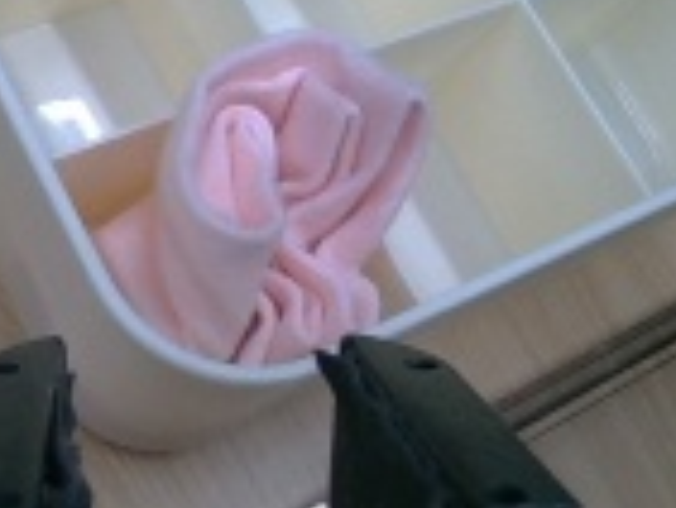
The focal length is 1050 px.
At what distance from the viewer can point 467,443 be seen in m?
0.08

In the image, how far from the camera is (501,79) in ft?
0.88

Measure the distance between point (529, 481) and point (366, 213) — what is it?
5.21 inches

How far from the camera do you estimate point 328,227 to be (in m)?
0.21

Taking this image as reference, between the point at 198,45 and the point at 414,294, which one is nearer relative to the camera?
the point at 198,45

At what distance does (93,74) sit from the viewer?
0.26 m

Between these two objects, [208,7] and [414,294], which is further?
[414,294]

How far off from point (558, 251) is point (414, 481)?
0.379 ft

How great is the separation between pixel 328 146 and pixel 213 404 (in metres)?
0.06

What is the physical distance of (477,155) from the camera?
0.28 m

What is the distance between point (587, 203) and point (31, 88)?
0.13 meters

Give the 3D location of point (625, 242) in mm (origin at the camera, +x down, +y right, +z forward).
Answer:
(-2, 74, 303)

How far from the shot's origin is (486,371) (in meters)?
0.27

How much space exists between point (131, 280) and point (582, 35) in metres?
0.16

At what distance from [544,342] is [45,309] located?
134 millimetres

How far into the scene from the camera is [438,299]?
180mm

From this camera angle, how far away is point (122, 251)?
210mm

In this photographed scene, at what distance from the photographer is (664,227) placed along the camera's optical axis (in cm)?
31.0

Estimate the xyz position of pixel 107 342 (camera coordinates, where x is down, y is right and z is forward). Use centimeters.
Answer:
(1.5, -3.8, 16.9)

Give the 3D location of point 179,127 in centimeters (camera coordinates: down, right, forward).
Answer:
(-2.3, -2.9, 19.2)
